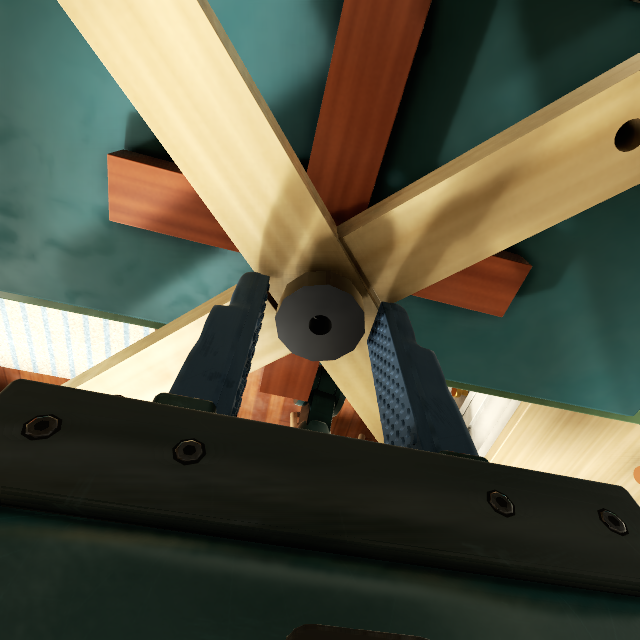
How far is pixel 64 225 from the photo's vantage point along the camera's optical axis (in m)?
0.235

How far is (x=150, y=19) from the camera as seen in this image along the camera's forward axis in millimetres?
115

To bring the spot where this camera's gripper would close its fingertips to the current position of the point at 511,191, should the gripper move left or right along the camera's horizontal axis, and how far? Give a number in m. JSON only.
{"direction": "right", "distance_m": 0.068}

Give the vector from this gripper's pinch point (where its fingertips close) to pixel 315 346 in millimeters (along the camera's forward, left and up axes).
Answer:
(-5, 2, -14)

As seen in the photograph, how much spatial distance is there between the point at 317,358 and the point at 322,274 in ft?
0.109

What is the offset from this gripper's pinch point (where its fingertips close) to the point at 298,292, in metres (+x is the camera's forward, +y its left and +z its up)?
(-0.017, 0.008, 0.006)

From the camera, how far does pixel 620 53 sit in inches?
7.25

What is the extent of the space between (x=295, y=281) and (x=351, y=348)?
0.109ft

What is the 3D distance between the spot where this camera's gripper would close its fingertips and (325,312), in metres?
0.013

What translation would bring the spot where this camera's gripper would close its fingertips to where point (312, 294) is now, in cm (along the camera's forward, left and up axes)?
(-1.7, 0.3, 0.5)

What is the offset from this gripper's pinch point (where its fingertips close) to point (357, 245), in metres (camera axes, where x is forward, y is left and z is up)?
(-0.003, -0.014, 0.025)

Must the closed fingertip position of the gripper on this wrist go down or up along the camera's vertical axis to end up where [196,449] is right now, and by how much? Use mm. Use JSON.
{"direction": "down", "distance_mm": 23}

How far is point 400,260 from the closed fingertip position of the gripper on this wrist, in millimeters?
37

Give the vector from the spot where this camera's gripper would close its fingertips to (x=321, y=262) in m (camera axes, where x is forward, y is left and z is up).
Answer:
(0.001, 0.000, 0.019)

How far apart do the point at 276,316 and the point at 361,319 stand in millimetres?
31

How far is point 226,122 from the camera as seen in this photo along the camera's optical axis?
0.129m

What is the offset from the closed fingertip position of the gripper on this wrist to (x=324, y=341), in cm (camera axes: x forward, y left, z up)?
(-0.7, -0.1, -1.2)

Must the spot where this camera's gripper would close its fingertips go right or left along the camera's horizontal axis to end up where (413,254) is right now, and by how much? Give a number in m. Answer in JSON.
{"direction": "right", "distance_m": 0.036}

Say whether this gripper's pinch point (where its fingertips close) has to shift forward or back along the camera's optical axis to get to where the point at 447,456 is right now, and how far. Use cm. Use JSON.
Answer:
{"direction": "back", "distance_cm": 8.4}

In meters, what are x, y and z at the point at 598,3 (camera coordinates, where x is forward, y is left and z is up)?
(0.175, -0.127, 0.144)
